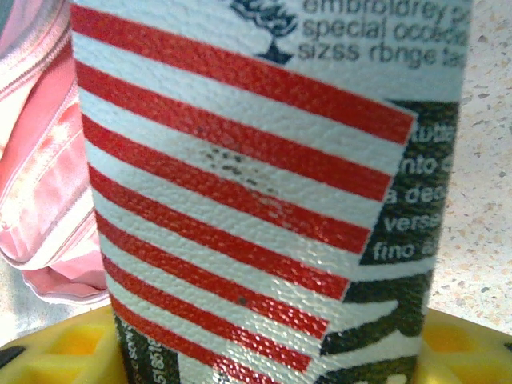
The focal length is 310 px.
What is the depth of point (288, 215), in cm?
5.0
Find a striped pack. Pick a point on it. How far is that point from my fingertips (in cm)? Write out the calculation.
Where the fingertips would meet: at (261, 311), depth ~ 9.3 cm
Striped pack: at (240, 176), depth ~ 5.0 cm
Forward = object depth - fingertip depth = 5.0 - 9.3 = -4.3 cm
Right of the fingertips ~ -0.4 cm
Down from the fingertips ~ -3.8 cm
Distance = sqrt(forward**2 + right**2 + down**2) = sqrt((-4.3)**2 + (-0.4)**2 + (-3.8)**2) = 5.8 cm
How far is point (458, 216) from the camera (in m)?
0.15
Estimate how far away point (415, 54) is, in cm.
4.4
